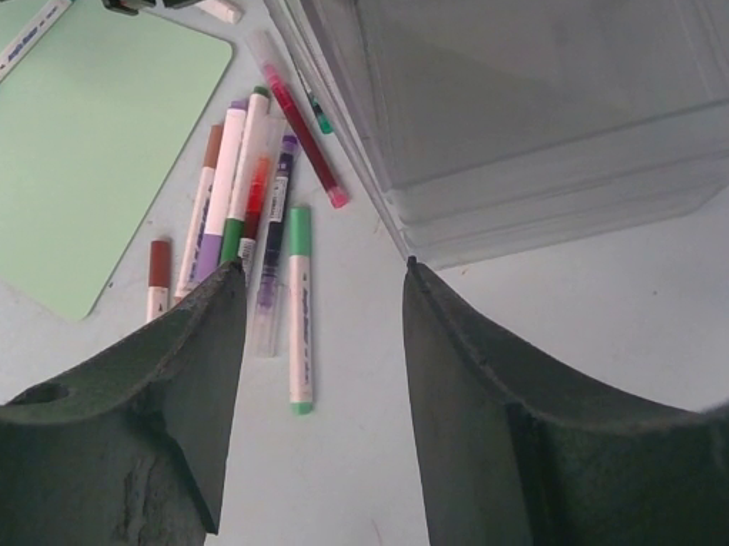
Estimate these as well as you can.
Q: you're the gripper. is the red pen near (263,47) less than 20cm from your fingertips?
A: No.
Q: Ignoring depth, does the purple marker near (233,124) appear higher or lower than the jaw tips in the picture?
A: Higher.
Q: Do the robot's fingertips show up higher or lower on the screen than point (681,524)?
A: Higher.
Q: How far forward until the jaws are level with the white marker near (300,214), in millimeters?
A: 155mm.
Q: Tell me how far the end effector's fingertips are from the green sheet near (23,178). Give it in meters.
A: 0.368m.
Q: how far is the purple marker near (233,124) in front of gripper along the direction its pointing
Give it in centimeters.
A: 21.6cm.
